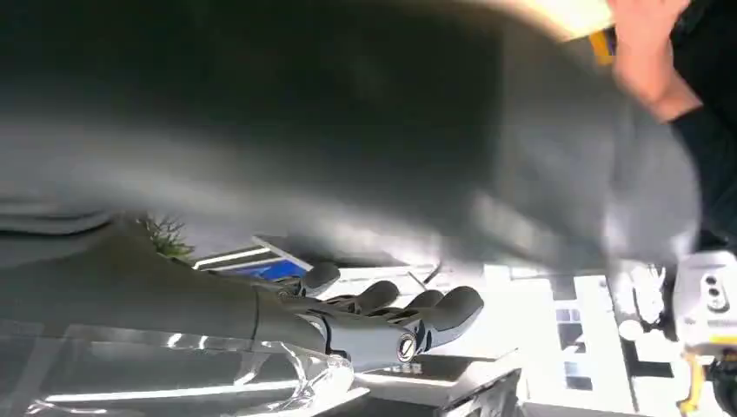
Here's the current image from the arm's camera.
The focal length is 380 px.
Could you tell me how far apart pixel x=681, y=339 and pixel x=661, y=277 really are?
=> 0.24 m.
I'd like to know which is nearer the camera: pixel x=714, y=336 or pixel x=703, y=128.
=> Pixel x=703, y=128.
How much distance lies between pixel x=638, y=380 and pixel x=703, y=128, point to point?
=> 4.68 m.
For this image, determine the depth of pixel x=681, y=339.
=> 1.39 m.
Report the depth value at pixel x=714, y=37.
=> 0.67 m.
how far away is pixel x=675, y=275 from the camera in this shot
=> 1.44 m.
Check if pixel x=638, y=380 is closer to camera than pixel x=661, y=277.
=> Nope.
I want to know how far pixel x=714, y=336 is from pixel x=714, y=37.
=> 1.18 m.
